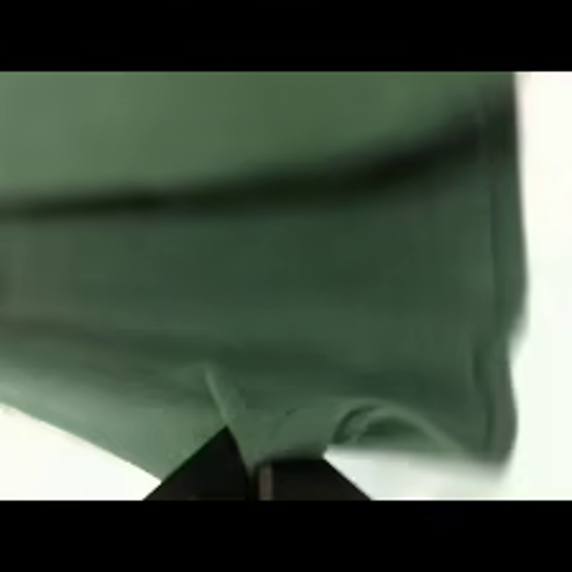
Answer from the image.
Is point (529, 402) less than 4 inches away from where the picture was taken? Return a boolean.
false
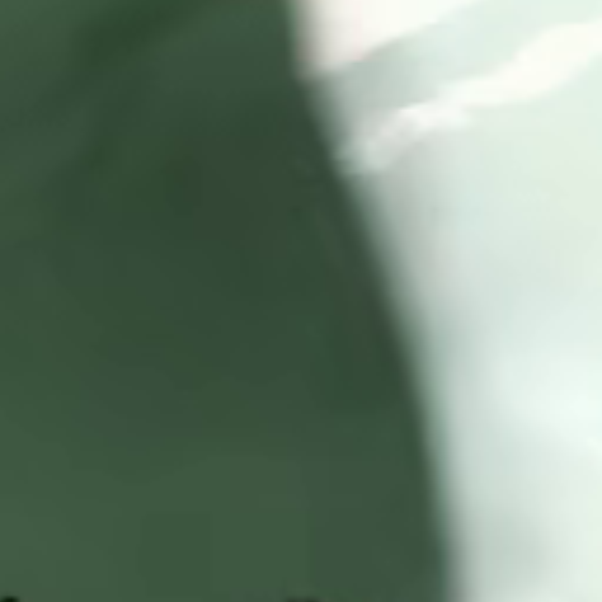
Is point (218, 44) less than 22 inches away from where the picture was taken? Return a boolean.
true
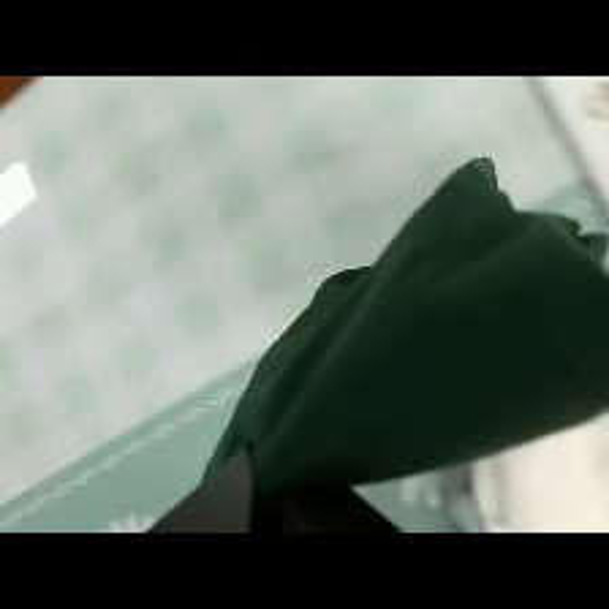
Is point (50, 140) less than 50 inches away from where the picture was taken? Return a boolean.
true
